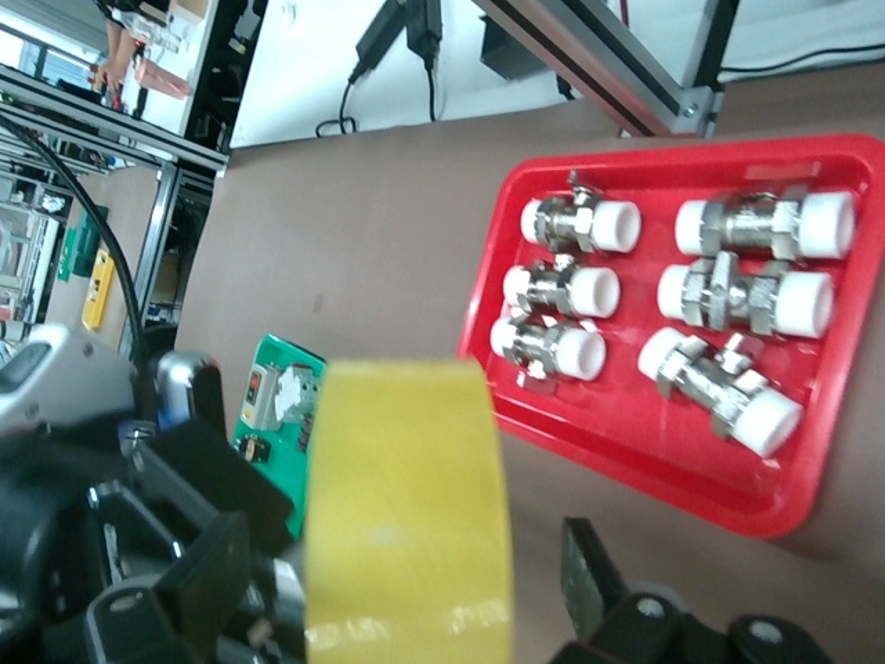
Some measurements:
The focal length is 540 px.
From the fingertips, the distance to the red tray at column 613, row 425 comes to twelve inches.
The distance between the camera and the tape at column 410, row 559 comes out to five inches.
